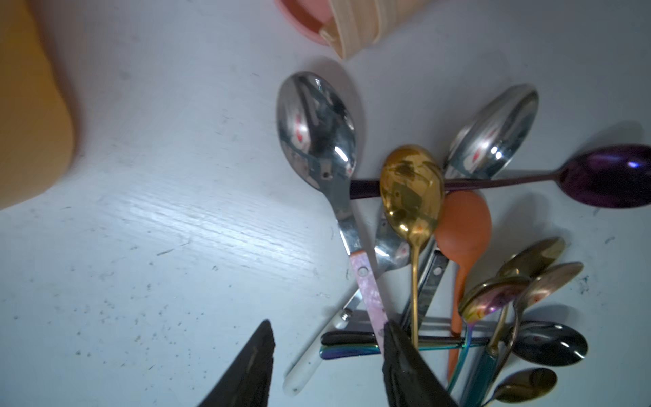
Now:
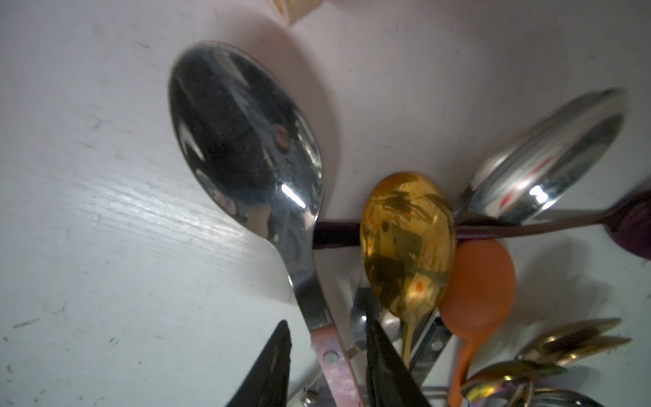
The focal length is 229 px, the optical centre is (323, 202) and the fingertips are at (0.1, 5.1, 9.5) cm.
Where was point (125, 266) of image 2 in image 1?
[229, 211]
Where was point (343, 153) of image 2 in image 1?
[368, 135]
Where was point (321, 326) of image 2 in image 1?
[356, 249]
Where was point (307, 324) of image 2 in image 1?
[347, 248]
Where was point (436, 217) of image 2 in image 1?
[432, 181]
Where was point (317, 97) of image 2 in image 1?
[356, 101]
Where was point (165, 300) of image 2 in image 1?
[251, 238]
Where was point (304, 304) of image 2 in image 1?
[345, 232]
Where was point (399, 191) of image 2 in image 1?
[405, 160]
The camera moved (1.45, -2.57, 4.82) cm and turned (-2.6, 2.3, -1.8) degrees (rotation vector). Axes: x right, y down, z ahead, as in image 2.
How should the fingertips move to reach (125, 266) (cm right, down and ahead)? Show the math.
Same point in image 1: (229, 211)
Lens distortion: small
With the camera's turn undone = (229, 211) rotated by (2.6, -2.3, 1.8) degrees = (218, 198)
Disparity in x = 218 - 125 = 93 px
Pixels from centre = 218 - 323 = -105 px
Depth = (focal length · move right - pixels from centre · move ahead) / disparity = (229 · 1.45 - (-105) · 4.82) / 93 = (332.05 - (-506.1)) / 93 = 838.15 / 93 = 9.0 cm
Right of the camera ≈ -7.9 cm
Down from the camera ≈ 2.4 cm
From the fingertips = (right, down, depth) - fingertips = (-7.9, 2.4, 9.0) - (0.1, 5.1, 9.5) = (-8.0, -2.7, -0.5) cm
Would the fingertips close on that exact spot? no
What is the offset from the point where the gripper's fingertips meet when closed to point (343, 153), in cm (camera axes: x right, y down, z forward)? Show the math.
Same point in image 1: (368, 135)
Lens distortion: small, but non-square pixels can throw off triangulation
Depth by eye ≈ 8.4 cm
Right of the camera = (x - centre x) · depth / focal length = (343 - 323) · 8.4 / 229 = 0.7 cm
Down from the camera = (y - centre y) · depth / focal length = (153 - 202) · 8.4 / 229 = -1.8 cm
From the fingertips = (right, down, depth) - fingertips = (0.7, -1.8, 8.4) - (0.1, 5.1, 9.5) = (0.6, -6.9, -1.1) cm
Would the fingertips close on that exact spot? no
